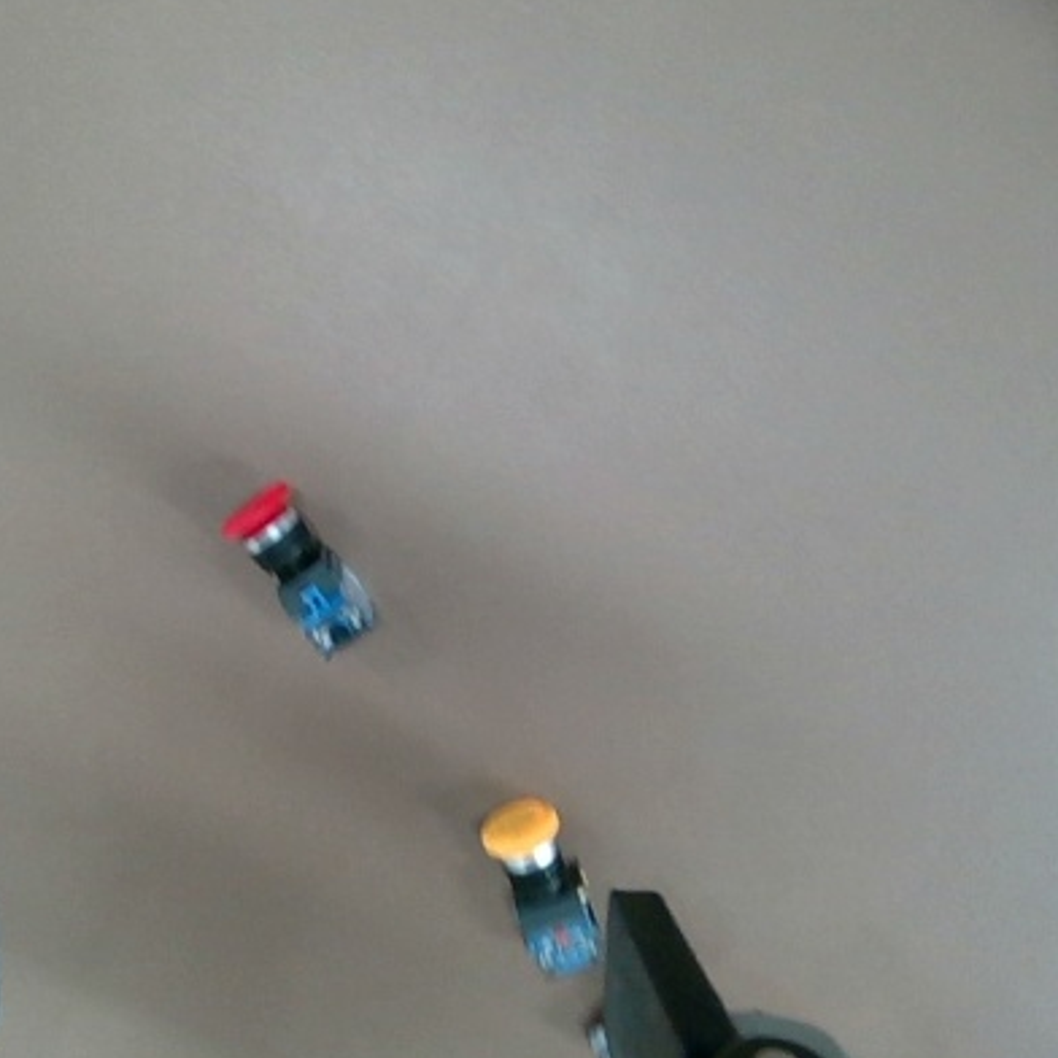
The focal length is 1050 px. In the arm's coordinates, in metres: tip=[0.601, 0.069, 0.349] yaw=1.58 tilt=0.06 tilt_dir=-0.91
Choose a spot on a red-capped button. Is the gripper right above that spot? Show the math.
Red-capped button: at (273, 503)
Where the gripper would land: (386, 548)
Offset right in the picture ≈ -0.050 m
Offset up in the picture ≈ 0.026 m
Picture right, in the arm's axes = (cos(yaw), sin(yaw)) = (cos(1.58), sin(1.58)) = (-0.009, 1.000)
Picture up, in the arm's axes = (-sin(yaw), cos(yaw)) = (-1.000, -0.009)
Move = offset right * picture right + offset up * picture up = -0.050 * (-0.009, 1.000) + 0.026 * (-1.000, -0.009) = (-0.026, -0.050) m
New position = tip + move = (0.601, 0.069) + (-0.026, -0.050) = (0.575, 0.019) m
Length of the move = sqrt((-0.026)^2 + (-0.050)^2) = 0.056 m
Lined up (within 0.02 m)? 0.056 >= 0.02, so no
